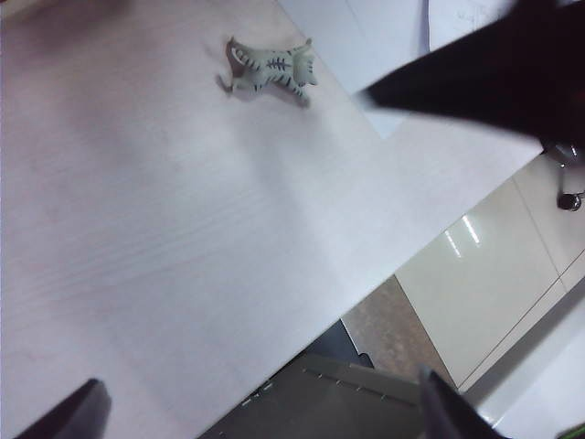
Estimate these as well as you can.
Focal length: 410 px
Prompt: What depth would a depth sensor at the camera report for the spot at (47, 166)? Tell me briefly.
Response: The depth is 21.1 cm.

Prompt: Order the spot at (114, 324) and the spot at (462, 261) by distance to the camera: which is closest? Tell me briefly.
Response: It's the spot at (114, 324).

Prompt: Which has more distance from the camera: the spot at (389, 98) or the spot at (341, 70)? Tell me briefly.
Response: My answer is the spot at (341, 70).

